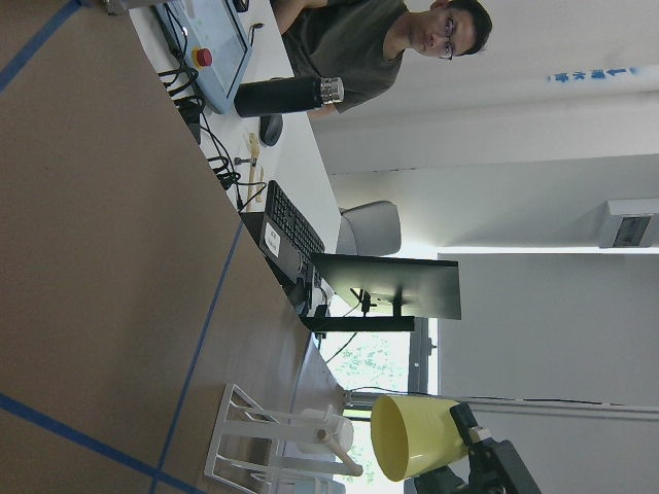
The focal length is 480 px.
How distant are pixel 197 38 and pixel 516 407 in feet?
3.725

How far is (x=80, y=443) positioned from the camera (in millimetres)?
464

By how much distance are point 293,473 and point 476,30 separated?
4.817 ft

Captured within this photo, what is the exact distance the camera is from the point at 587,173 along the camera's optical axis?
2.224 m

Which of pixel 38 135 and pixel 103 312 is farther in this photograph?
pixel 103 312

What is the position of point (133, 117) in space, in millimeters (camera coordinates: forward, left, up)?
(548, 225, 151)

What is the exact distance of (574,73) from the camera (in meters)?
2.244

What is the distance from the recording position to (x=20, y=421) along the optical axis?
0.402 meters

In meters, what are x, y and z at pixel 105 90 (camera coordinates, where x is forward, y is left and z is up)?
(0.506, 0.237, 0.169)

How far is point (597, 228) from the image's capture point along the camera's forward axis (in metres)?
2.518

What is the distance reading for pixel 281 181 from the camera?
1.266m

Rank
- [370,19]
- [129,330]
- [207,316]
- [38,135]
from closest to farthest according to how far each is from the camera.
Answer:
[38,135], [129,330], [207,316], [370,19]

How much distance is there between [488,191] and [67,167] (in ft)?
7.306

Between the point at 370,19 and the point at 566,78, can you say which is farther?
the point at 566,78

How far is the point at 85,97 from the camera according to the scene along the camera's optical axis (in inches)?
18.85

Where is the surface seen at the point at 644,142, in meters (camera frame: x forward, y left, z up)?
(2.109, -1.390, 0.475)

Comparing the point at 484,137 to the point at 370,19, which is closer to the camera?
the point at 370,19

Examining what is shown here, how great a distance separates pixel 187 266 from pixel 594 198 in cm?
227.3

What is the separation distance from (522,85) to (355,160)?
87.4 centimetres

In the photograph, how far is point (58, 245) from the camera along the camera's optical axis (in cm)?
44.5

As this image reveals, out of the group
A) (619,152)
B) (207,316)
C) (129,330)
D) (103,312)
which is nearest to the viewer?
(103,312)

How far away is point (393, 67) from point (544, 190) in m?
1.079

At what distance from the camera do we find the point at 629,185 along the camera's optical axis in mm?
2245
